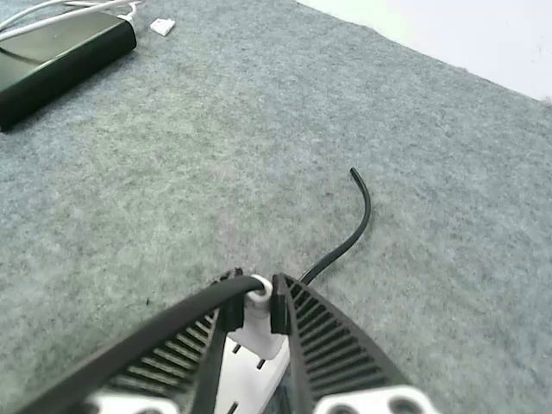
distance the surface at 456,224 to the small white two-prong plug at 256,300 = 16.7 centimeters
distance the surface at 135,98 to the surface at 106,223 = 11.8 centimeters
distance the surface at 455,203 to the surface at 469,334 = 8.7 centimeters
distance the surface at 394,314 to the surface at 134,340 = 15.2 centimeters
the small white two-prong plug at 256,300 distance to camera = 12.2 centimeters
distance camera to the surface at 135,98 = 29.7 centimeters
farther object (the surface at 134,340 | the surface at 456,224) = the surface at 456,224
